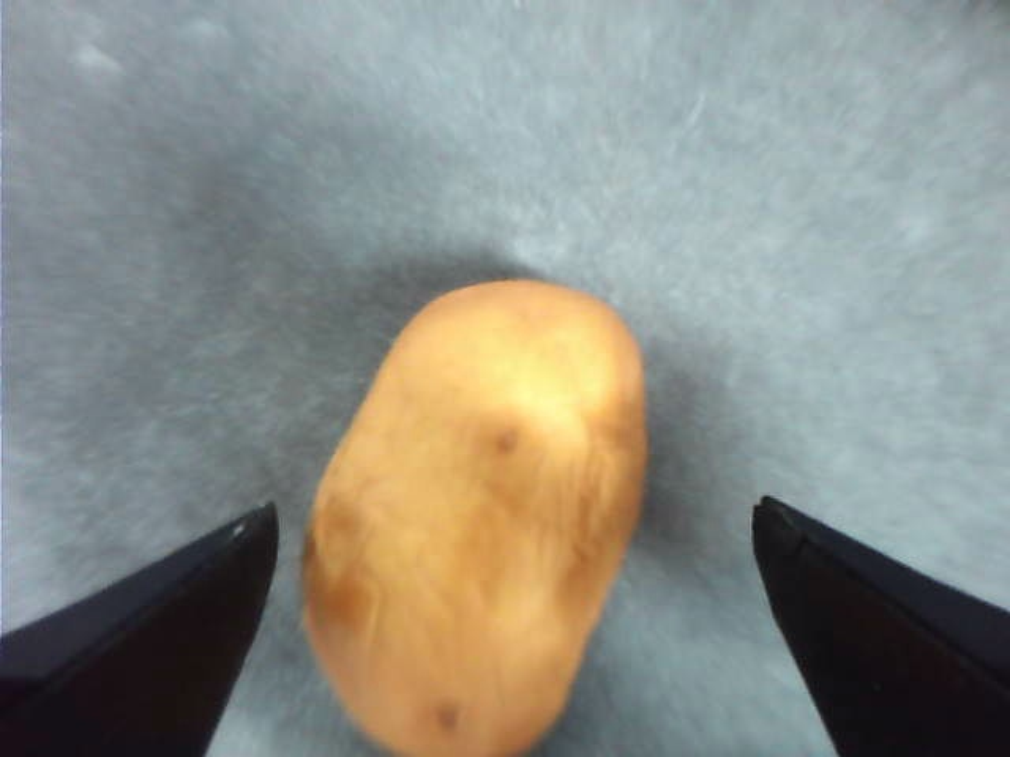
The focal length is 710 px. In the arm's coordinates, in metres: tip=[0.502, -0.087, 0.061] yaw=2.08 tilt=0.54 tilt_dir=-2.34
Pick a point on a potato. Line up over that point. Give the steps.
Potato: at (475, 511)
Spot straight below the gripper: (516, 524)
Gap right in the picture ≈ -0.004 m
Gap up in the picture ≈ 0.002 m
Picture right, in the arm's axes = (cos(yaw), sin(yaw)) = (cos(2.08), sin(2.08)) = (-0.487, 0.873)
Picture up, in the arm's axes = (-sin(yaw), cos(yaw)) = (-0.873, -0.487)
Move = gap right × picture right + gap up × picture up = -0.004 × (-0.487, 0.873) + 0.002 × (-0.873, -0.487) = (0.000, -0.004) m
Goal = tip + move = (0.502, -0.087) + (0.000, -0.004) = (0.502, -0.091) m
Length of the move = √(0.000² + (-0.004)²) = 0.004 m
Lined up to begin with (within 0.02 m)? 0.004 < 0.02, so yes
